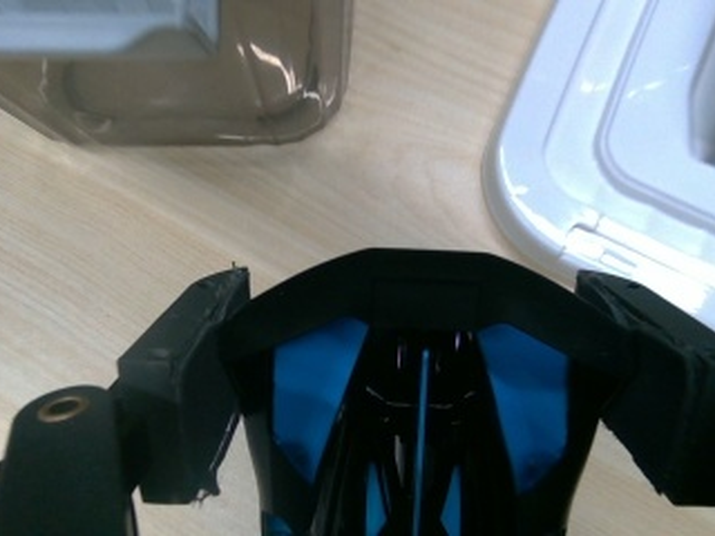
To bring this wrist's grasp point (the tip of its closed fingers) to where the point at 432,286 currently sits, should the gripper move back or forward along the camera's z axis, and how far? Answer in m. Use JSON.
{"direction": "back", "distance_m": 0.036}

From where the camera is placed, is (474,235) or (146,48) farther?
(474,235)

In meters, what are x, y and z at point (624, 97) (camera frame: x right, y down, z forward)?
(0.106, -0.068, 0.188)

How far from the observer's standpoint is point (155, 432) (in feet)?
0.222

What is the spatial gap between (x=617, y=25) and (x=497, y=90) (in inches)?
2.39

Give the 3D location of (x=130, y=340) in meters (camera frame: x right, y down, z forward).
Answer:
(-0.081, 0.026, 0.176)

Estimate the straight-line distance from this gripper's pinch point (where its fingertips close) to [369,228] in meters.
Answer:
0.074

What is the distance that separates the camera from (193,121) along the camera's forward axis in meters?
0.195

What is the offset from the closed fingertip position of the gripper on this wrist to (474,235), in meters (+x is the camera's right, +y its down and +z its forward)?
(0.032, -0.019, 0.069)

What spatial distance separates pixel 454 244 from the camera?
181 mm

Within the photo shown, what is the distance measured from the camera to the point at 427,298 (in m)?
0.076

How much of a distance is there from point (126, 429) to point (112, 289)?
0.132 meters

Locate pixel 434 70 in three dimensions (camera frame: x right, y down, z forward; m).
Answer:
(0.032, -0.082, 0.200)

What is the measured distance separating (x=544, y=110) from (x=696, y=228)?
72mm

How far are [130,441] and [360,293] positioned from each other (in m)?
0.038

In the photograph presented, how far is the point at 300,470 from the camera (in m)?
0.078

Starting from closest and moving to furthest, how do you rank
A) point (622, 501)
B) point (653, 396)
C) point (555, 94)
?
point (653, 396) < point (622, 501) < point (555, 94)

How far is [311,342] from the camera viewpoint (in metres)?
0.082

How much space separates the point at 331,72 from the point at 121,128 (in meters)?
0.086

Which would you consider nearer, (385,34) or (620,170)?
(620,170)

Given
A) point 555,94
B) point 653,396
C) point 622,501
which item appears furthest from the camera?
point 555,94

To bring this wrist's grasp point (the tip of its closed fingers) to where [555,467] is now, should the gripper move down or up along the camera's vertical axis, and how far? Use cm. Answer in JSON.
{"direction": "down", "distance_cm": 2.4}

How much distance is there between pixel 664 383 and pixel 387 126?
0.149 metres

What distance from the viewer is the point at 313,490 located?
7.8 centimetres

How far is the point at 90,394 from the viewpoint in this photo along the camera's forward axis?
0.213ft

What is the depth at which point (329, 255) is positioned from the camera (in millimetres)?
181
